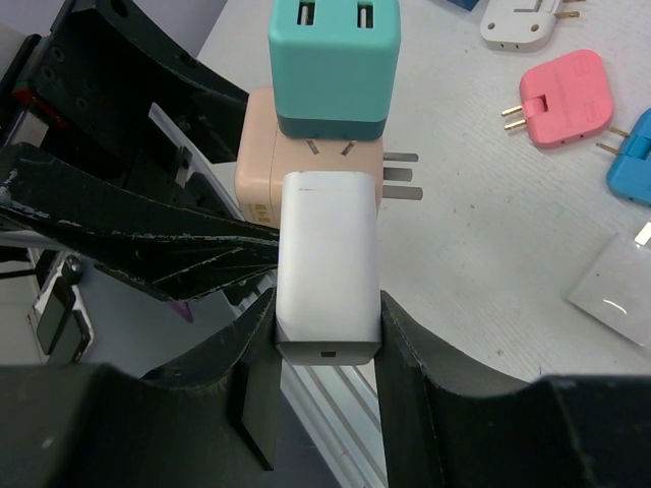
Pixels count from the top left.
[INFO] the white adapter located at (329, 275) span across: 0.03 m
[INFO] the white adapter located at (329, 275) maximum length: 0.06 m
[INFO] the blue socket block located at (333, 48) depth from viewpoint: 0.12 m
